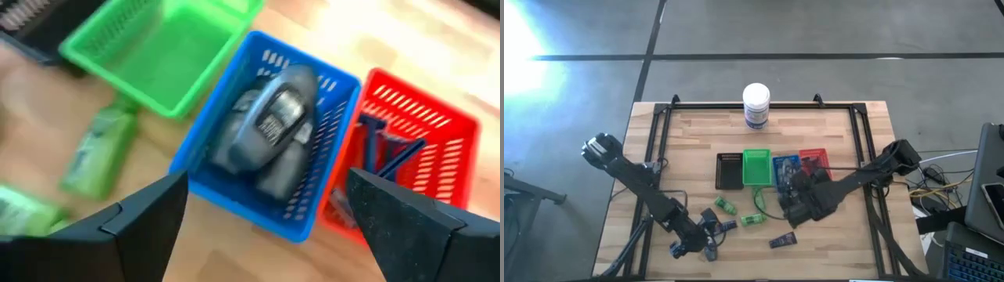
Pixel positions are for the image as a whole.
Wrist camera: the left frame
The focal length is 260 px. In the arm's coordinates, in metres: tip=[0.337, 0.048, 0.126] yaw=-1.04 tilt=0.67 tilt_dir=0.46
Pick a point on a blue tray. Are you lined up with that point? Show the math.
Blue tray: pixel (234, 184)
Where the gripper would land if it went straight down: (254, 203)
Offset right in the picture ≈ -0.018 m
Offset up in the picture ≈ 0.016 m
Picture right, in the arm's axes = (cos(yaw), sin(yaw)) = (cos(-1.04), sin(-1.04)) = (0.506, -0.862)
Picture up, in the arm's axes = (-sin(yaw), cos(yaw)) = (0.862, 0.506)
Move = offset right × picture right + offset up × picture up = -0.018 × (0.506, -0.862) + 0.016 × (0.862, 0.506) = (0.005, 0.024) m
Goal = tip + move = (0.337, 0.048) + (0.005, 0.024) = (0.342, 0.072) m
Distance to move = √(0.005² + 0.024²) = 0.025 m
Lined up (within 0.02 m)? 0.025 ≥ 0.02, so no
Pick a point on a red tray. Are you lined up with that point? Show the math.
Red tray: pixel (437, 124)
Where the gripper would land if it went straight down: (254, 203)
Offset right in the picture ≈ 0.179 m
Offset up in the picture ≈ 0.074 m
Picture right, in the arm's axes = (cos(yaw), sin(yaw)) = (cos(-1.04), sin(-1.04)) = (0.506, -0.862)
Picture up, in the arm's axes = (-sin(yaw), cos(yaw)) = (0.862, 0.506)
Move = offset right × picture right + offset up × picture up = 0.179 × (0.506, -0.862) + 0.074 × (0.862, 0.506) = (0.154, -0.117) m
Goal = tip + move = (0.337, 0.048) + (0.154, -0.117) = (0.491, -0.069) m
Distance to move = √(0.154² + (-0.117)²) = 0.193 m
Lined up (within 0.02 m)? 0.193 ≥ 0.02, so no
